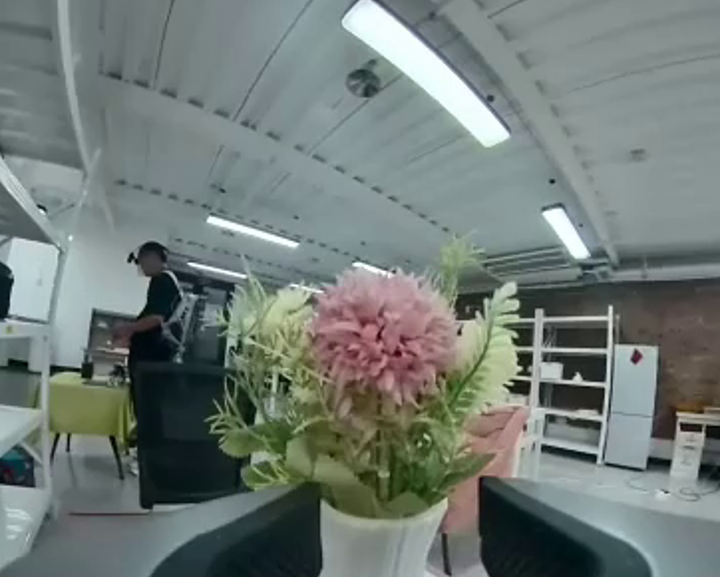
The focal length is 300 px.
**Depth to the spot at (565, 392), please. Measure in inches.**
136.5

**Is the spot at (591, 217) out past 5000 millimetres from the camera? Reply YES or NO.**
NO.

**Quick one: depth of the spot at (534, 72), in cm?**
153.8

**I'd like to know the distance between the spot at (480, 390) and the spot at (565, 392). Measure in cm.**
460.6

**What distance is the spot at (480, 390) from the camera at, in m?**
0.126

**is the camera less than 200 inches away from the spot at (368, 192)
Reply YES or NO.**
YES.

